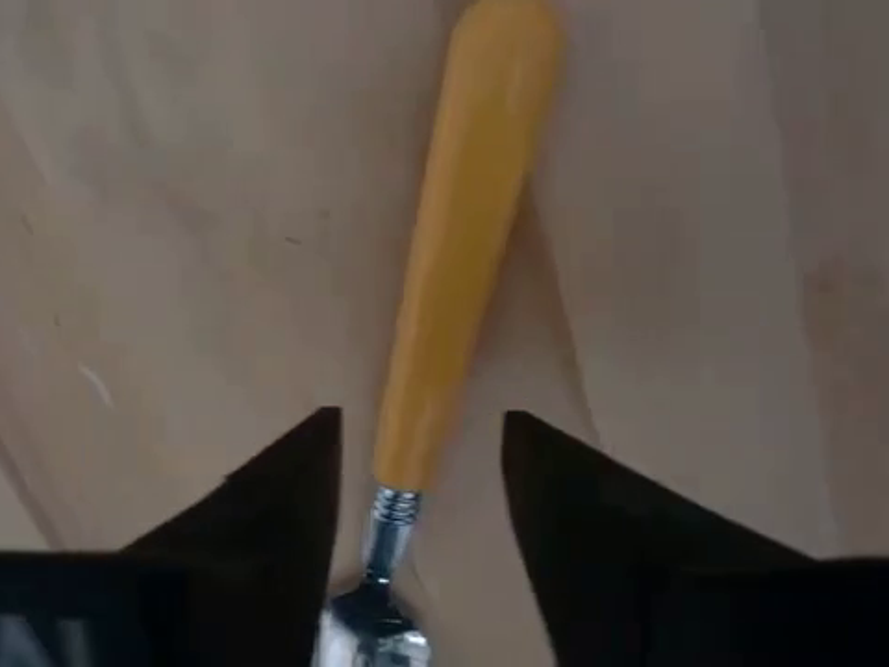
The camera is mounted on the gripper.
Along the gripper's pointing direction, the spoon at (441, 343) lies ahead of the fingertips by 0.016 m.
